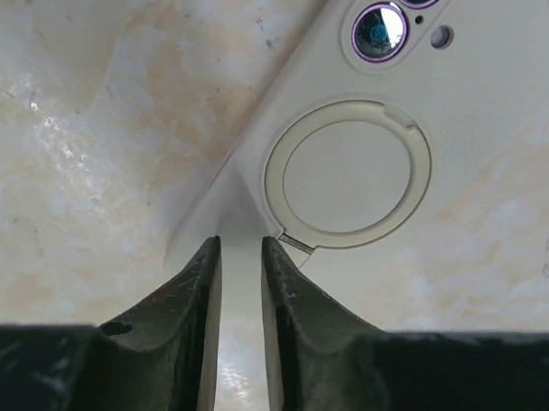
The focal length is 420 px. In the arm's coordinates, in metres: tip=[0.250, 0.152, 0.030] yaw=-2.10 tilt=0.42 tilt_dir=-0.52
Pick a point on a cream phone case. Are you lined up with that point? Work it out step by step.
Cream phone case: pixel (369, 138)
Spot straight below the gripper: (242, 219)
Error right in the picture ≈ 0.044 m
Error up in the picture ≈ 0.034 m
Picture right, in the arm's axes = (cos(yaw), sin(yaw)) = (cos(-2.10), sin(-2.10)) = (-0.505, -0.863)
Picture up, in the arm's axes = (-sin(yaw), cos(yaw)) = (0.863, -0.505)
Move = error right × picture right + error up × picture up = 0.044 × (-0.505, -0.863) + 0.034 × (0.863, -0.505) = (0.007, -0.055) m
Goal = tip + move = (0.250, 0.152) + (0.007, -0.055) = (0.257, 0.097) m
Length of the move = √(0.007² + (-0.055)²) = 0.055 m
Lined up (within 0.02 m)? 0.055 ≥ 0.02, so no
